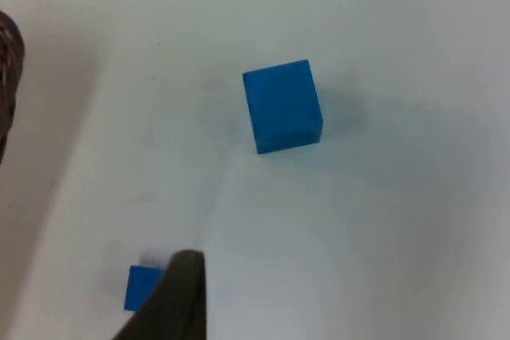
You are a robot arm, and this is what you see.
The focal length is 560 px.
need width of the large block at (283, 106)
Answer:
5.0 centimeters
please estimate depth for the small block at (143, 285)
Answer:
39.1 centimeters
